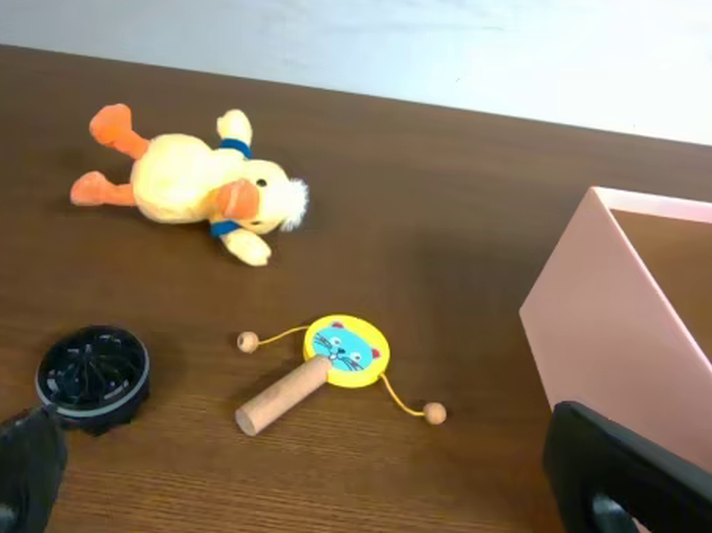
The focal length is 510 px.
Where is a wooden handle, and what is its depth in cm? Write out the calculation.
Pixel: (272, 401)
Edges: (240, 427), (329, 360)
Apparent size = √((329 - 240)² + (427 - 360)²) = 111 px
Physical size ≈ 6.0 cm
Distance from the camera = focal length · physical size / apparent size = 510 · 6.0 / 111 = 27.6 cm
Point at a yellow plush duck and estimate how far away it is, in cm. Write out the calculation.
Pixel: (197, 184)
Edges: (92, 135), (305, 208)
Apparent size = √((305 - 92)² + (208 - 135)²) = 225 px
Physical size ≈ 15.3 cm
Distance from the camera = focal length · physical size / apparent size = 510 · 15.3 / 225 = 34.7 cm
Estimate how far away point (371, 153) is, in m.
0.49
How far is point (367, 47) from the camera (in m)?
0.57
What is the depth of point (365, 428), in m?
0.26
